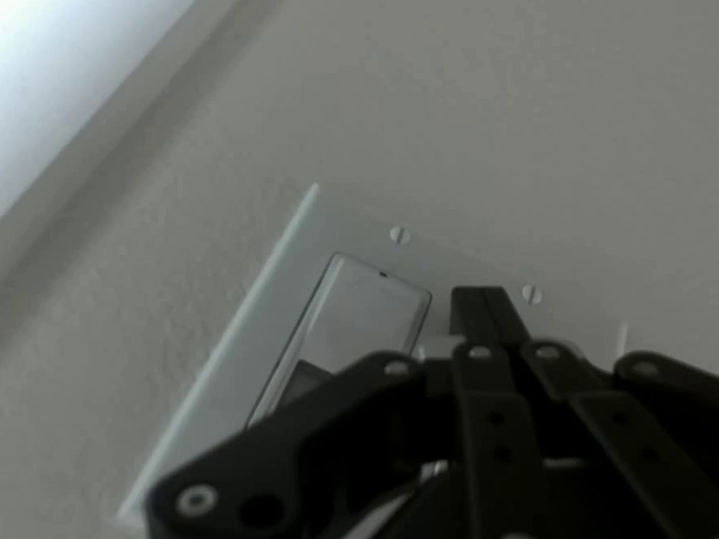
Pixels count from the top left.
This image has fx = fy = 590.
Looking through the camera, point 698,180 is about 22.6 cm away.
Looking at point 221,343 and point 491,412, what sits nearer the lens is point 491,412.
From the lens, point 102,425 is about 15.8 cm away.
